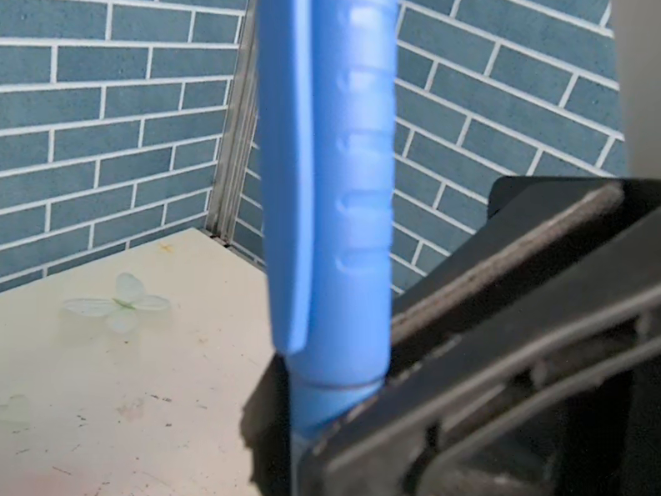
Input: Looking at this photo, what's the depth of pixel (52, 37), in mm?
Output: Approximately 560 millimeters.
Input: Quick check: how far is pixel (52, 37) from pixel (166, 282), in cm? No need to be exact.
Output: Just about 30 centimeters.
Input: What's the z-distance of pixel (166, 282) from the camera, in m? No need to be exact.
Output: It's about 0.73 meters away.
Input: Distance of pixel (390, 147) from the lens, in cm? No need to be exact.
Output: Roughly 6 centimeters.
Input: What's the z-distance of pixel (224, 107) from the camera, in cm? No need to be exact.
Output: Somewhere near 83 centimeters.
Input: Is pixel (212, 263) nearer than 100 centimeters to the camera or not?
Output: yep
